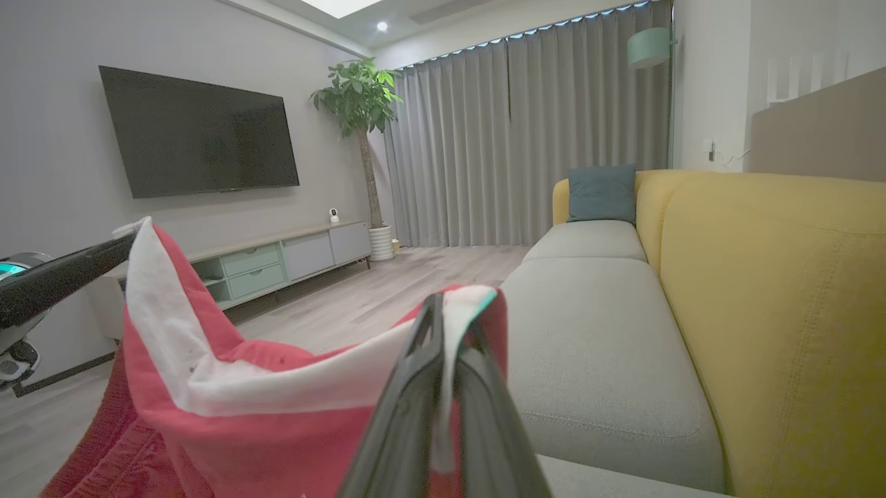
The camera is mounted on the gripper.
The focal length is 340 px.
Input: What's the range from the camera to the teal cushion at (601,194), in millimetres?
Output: 2485mm.
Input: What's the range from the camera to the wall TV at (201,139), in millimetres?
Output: 2226mm.
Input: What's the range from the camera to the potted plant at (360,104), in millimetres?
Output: 3259mm.
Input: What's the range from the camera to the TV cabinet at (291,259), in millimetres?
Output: 2576mm.
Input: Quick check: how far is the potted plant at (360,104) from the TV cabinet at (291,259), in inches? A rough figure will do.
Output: 67in
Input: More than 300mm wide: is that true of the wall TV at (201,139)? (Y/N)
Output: Y
